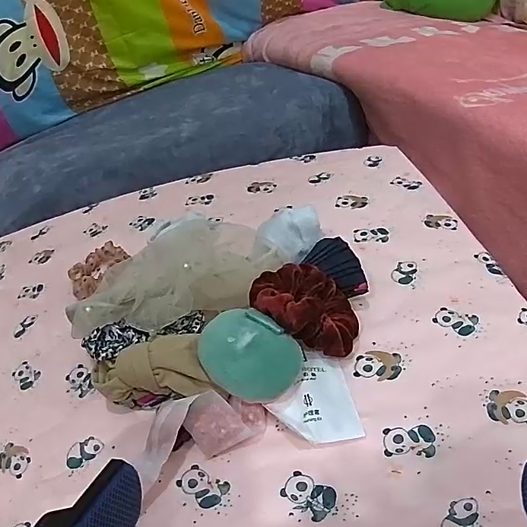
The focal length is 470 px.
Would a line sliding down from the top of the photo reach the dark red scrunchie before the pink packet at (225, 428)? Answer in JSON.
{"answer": "yes"}

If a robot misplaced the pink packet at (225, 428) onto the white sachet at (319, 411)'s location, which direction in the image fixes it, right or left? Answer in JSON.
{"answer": "left"}

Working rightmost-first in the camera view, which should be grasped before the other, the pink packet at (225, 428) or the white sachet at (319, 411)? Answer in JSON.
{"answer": "the white sachet"}

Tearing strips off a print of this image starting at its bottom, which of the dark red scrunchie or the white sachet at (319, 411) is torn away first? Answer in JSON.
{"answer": "the white sachet"}

